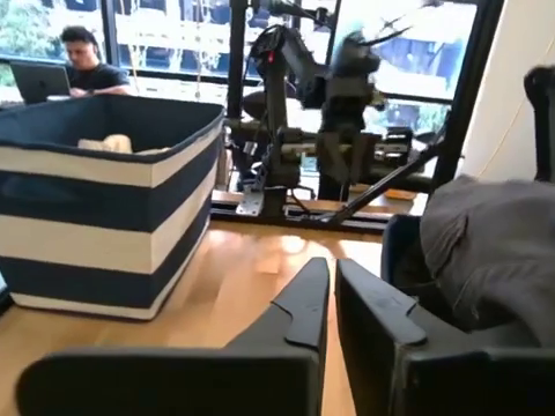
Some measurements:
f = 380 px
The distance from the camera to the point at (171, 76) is 3366 mm.
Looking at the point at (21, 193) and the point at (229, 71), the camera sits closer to the point at (21, 193).
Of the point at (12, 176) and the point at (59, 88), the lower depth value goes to the point at (12, 176).
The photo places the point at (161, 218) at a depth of 485 mm.
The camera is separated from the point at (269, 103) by 809 mm.
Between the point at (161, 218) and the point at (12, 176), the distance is 175 mm.
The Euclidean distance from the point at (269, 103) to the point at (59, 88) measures 2024 mm.
